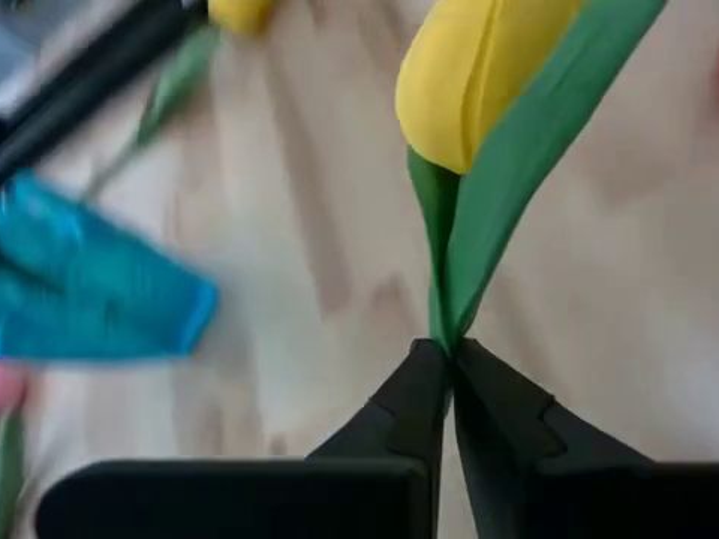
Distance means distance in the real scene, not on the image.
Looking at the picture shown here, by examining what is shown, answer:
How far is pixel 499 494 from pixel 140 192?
1.156 feet

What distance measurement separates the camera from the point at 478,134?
0.089 metres

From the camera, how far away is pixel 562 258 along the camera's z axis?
0.598 feet

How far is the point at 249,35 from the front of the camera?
1.150ft

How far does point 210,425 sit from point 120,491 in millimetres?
230

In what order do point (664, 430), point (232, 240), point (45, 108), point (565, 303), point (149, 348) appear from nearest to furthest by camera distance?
1. point (664, 430)
2. point (565, 303)
3. point (149, 348)
4. point (232, 240)
5. point (45, 108)

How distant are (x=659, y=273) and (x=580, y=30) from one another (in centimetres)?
11.5

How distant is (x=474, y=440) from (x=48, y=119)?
495 millimetres

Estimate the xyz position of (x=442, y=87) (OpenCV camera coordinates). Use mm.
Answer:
(16, -34, 89)

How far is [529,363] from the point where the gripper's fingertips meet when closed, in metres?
0.082

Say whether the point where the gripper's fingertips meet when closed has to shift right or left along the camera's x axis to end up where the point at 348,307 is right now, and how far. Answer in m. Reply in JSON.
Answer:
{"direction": "left", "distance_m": 0.025}

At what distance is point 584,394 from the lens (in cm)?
16.2

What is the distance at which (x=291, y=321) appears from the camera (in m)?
0.245

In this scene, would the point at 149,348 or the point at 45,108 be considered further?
the point at 45,108

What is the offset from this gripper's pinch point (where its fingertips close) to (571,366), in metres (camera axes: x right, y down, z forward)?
(0.056, 0.015, 0.060)

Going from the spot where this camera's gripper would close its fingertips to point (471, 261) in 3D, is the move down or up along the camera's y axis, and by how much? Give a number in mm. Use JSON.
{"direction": "up", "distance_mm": 22}

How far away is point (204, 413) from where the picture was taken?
256 millimetres

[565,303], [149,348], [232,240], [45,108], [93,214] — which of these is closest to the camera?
[565,303]

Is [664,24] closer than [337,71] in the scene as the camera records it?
Yes

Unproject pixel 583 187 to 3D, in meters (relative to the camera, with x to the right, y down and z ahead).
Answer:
(0.090, -0.033, 0.187)

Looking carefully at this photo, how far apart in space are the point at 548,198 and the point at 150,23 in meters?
0.364

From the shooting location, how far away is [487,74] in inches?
3.32

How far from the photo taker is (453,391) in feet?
0.305

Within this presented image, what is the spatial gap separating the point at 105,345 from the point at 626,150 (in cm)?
24.7

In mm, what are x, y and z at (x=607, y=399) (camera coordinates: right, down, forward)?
(85, 44, 158)

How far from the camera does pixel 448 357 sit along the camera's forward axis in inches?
3.71

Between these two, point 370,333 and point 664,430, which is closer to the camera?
point 664,430
